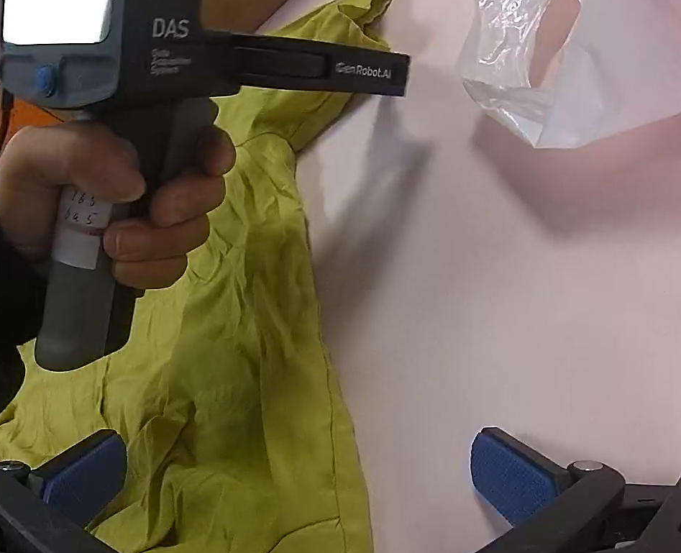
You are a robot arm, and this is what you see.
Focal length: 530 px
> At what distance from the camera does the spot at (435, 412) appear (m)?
0.170
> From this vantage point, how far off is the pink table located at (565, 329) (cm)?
14.8
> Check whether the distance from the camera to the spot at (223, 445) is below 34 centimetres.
Yes.
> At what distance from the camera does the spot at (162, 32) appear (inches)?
6.1
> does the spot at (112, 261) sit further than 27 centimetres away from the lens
No.
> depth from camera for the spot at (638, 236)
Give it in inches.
5.5
